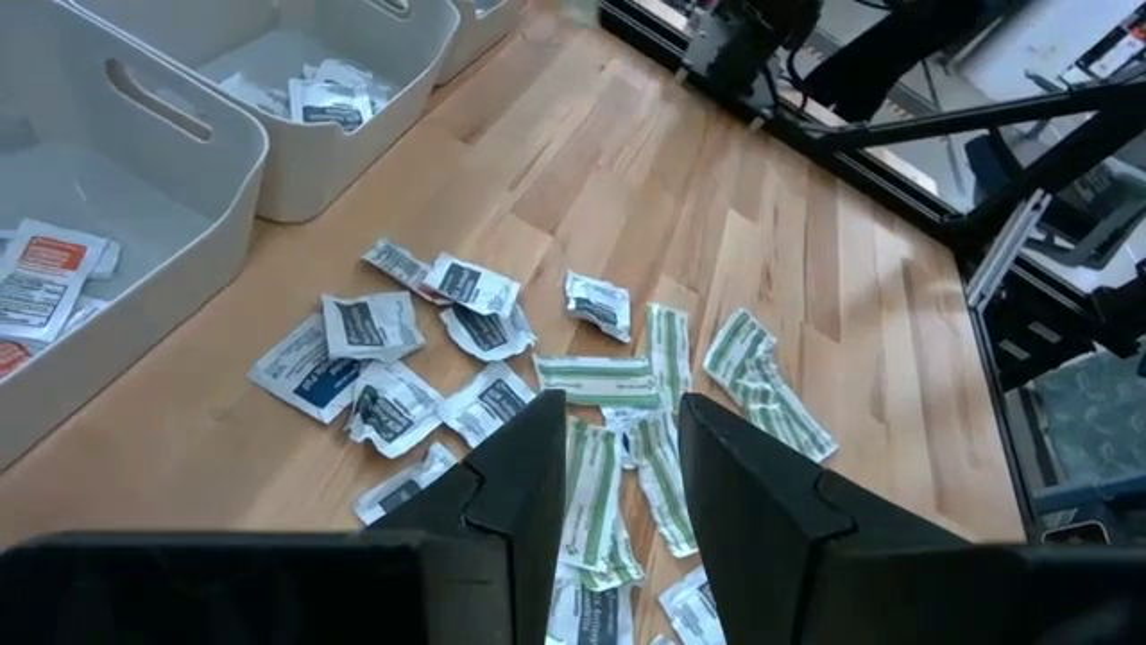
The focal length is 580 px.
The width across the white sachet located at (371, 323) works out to 50 mm.
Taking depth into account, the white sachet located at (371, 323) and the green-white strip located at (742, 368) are 265 mm apart.
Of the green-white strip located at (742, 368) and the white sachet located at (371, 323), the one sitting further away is the green-white strip.
